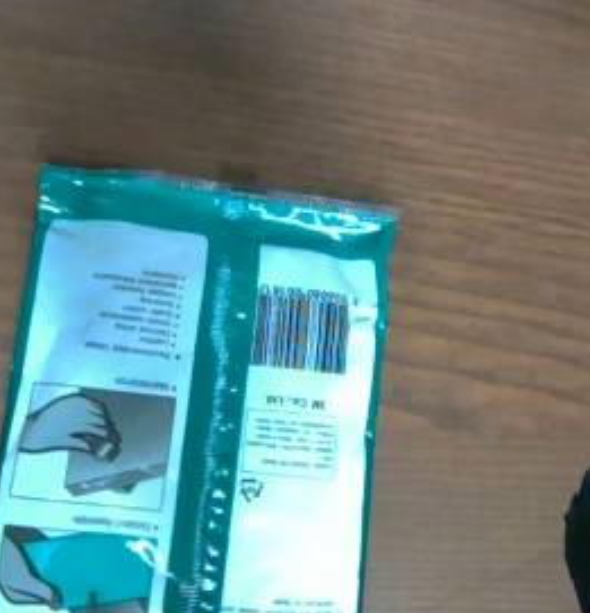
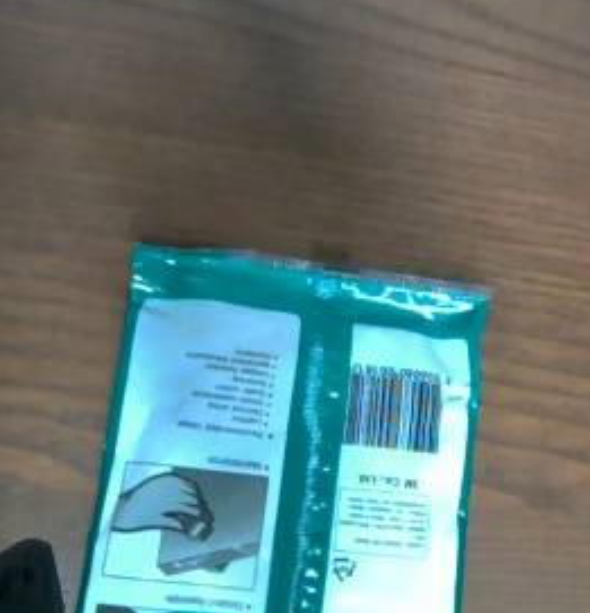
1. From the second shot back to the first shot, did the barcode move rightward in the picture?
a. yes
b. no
b.
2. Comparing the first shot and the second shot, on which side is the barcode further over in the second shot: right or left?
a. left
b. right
b.
